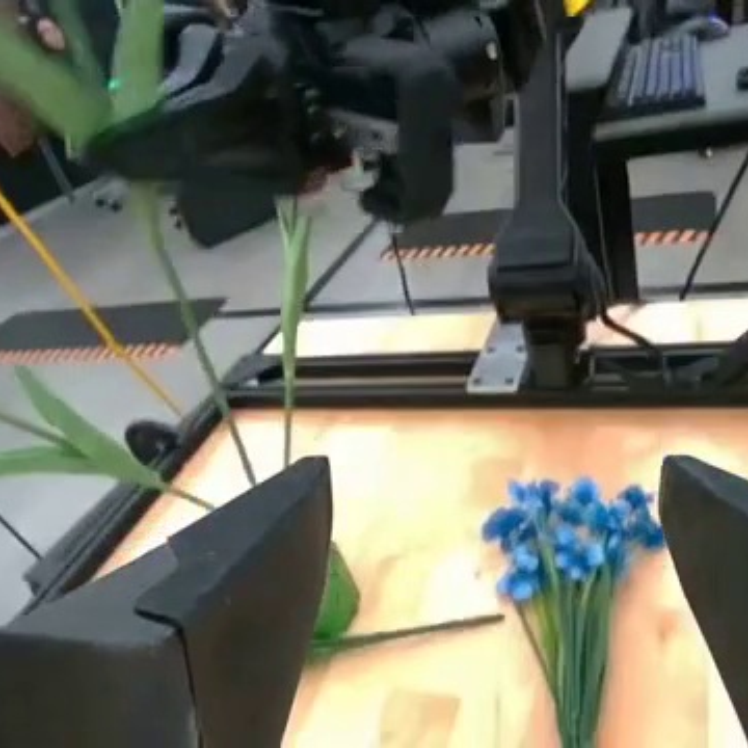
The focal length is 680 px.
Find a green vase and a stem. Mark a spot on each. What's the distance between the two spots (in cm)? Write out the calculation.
Green vase: pixel (339, 603), depth: about 46.3 cm
Stem: pixel (142, 194), depth: about 25.7 cm
Gap across the image: about 23.0 cm
Depth gap = 46.3 - 25.7 = 20.6 cm
Distance = sqrt(gap across the image^2 + depth gap^2) = sqrt(23.0^2 + 20.6^2) = 30.9 cm
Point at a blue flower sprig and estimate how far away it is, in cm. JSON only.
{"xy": [576, 532], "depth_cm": 45.8}
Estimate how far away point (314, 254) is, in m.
3.42
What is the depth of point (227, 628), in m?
0.07
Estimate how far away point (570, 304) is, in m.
0.56
